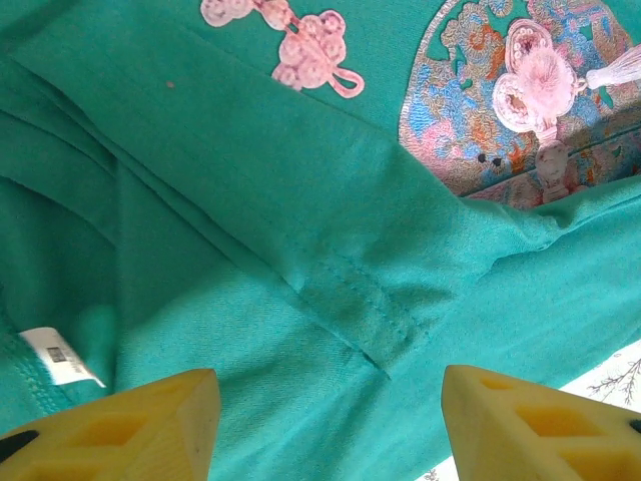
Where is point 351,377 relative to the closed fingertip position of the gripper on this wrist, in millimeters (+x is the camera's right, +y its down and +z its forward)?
(8, 14, 46)

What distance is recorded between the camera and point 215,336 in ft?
0.405

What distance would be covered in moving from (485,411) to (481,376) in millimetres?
12

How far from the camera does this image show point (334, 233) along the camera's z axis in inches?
5.30

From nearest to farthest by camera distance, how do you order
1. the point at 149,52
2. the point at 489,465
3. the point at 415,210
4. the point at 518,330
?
the point at 489,465, the point at 149,52, the point at 415,210, the point at 518,330

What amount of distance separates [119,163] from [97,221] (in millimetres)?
18

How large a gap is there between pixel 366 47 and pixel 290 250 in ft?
0.253

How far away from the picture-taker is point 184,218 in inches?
4.73

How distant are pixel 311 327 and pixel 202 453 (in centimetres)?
5.9

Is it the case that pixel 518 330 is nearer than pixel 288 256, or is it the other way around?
pixel 288 256

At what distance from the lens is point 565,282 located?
169 mm

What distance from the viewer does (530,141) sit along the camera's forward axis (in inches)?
6.66

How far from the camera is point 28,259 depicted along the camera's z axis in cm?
10.9

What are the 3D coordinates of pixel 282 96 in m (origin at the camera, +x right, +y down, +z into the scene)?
(-0.014, -0.048, 0.130)

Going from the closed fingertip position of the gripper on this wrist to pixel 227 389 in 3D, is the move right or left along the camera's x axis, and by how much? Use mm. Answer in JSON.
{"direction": "left", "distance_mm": 33}

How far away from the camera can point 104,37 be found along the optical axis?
4.33 inches

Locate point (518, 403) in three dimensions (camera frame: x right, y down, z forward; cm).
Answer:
(3.5, 3.0, 7.0)

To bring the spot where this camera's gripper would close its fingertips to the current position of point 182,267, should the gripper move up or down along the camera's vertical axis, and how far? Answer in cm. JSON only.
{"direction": "up", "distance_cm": 2.6}

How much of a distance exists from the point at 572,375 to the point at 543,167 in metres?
0.097

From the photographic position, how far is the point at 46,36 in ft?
0.346

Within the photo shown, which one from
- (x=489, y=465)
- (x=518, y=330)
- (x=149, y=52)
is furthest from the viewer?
(x=518, y=330)

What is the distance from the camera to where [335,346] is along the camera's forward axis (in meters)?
0.137

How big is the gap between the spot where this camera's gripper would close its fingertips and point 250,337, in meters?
0.043

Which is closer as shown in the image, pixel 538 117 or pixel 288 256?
pixel 288 256

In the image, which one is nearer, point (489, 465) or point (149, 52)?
point (489, 465)

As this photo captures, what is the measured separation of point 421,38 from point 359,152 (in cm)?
5.2

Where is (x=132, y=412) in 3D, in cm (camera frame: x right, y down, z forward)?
(-3.5, 3.1, 7.1)
